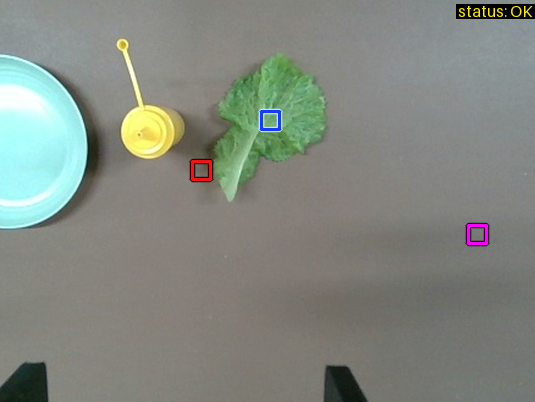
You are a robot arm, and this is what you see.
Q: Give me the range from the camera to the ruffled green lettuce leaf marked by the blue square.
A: 54.0 cm from the camera.
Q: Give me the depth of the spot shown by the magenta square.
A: It's about 61.2 cm away.
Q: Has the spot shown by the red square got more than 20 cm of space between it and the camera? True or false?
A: true
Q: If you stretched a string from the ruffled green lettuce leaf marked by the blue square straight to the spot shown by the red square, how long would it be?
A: Somewhere around 10.3 cm.
